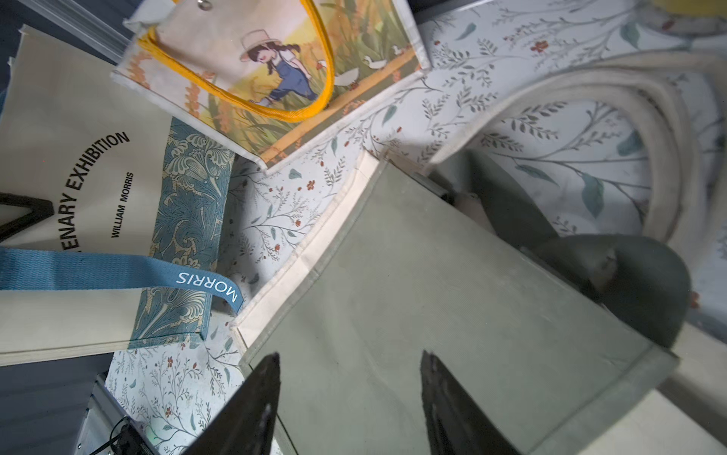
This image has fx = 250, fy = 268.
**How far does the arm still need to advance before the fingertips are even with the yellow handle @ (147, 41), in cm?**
24.7

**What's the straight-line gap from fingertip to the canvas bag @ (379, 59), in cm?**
34.7

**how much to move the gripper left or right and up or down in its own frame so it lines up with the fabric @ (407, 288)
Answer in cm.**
right by 5.0 and down by 6.9

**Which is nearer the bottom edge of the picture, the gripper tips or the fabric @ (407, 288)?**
the gripper tips

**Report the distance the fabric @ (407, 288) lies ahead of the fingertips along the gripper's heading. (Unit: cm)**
12.5

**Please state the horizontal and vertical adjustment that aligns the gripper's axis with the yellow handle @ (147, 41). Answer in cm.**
left by 21.3 and up by 12.7

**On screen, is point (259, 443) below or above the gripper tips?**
below

